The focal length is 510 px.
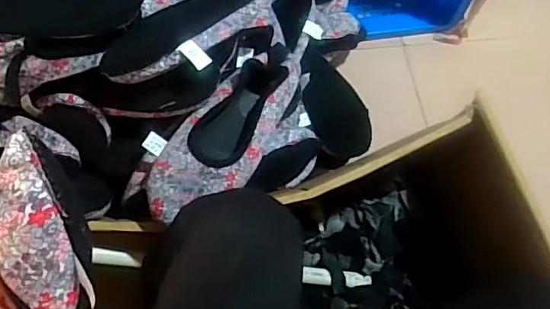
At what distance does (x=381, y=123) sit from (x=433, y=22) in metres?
0.255

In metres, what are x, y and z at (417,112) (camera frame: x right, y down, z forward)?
(0.285, -0.087, 1.048)

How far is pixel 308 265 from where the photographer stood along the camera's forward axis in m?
0.832

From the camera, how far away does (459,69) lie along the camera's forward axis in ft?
3.543

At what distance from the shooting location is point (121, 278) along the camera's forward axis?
552 millimetres

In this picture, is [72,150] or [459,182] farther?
[459,182]

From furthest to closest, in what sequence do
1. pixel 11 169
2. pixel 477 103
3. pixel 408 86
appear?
1. pixel 408 86
2. pixel 477 103
3. pixel 11 169

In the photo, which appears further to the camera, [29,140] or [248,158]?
[248,158]

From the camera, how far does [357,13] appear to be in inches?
43.26

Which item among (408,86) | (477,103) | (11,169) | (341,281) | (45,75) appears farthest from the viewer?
(408,86)

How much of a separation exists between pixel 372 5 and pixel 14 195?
3.124 feet

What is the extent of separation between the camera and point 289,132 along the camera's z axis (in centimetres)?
66.5

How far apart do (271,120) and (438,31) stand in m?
0.639

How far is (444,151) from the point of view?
76.3cm

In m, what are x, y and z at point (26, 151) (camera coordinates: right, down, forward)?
(-0.155, -0.002, 0.311)

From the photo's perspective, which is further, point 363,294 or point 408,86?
point 408,86

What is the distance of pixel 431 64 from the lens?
3.501 ft

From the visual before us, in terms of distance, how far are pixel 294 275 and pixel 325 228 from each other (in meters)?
0.356

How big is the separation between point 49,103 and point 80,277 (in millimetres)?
332

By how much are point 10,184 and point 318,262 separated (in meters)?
0.588

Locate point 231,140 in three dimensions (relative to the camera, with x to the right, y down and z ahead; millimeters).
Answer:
(-53, -18, 608)

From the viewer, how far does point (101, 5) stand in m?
0.624

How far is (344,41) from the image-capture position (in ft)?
3.144
